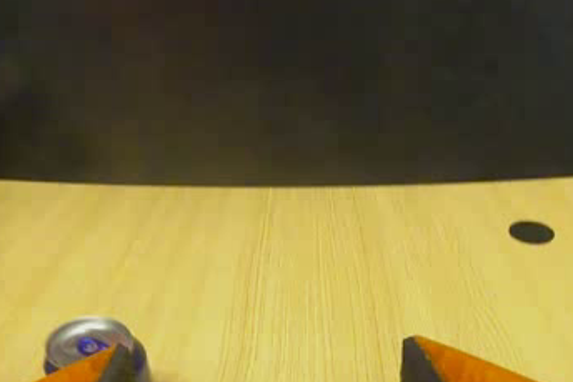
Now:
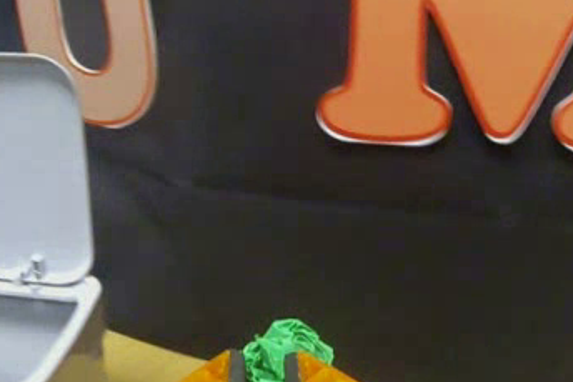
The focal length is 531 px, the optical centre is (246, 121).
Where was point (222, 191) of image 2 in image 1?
out of view
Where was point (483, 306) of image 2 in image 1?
[193, 56]
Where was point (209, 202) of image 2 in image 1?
out of view
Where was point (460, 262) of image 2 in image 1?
[160, 16]
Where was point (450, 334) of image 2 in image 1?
[173, 90]
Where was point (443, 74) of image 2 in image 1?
out of view
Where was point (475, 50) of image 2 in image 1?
out of view
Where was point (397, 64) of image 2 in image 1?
out of view
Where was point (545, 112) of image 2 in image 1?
out of view
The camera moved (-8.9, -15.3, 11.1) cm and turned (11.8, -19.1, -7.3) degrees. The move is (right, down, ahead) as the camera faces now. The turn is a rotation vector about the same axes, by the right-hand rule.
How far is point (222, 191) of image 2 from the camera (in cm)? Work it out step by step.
Match in image 1: out of view, so can't triangulate
Depth: about 52.9 cm
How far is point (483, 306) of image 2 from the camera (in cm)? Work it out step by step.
Match in image 1: (193, 56)
Lens distortion: too large to triangulate
Depth: about 43.5 cm
